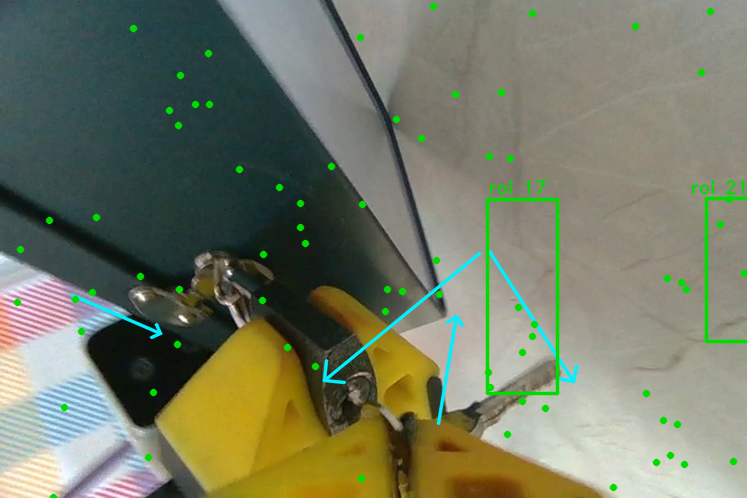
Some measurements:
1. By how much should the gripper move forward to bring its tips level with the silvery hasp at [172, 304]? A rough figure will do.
4 cm.
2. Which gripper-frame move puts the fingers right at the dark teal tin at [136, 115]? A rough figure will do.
Left by 5 cm, up by 6 cm and forward by 3 cm.
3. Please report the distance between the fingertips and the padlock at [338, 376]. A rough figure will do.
2 cm.
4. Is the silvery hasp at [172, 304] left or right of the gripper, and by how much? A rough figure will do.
Left by 6 cm.
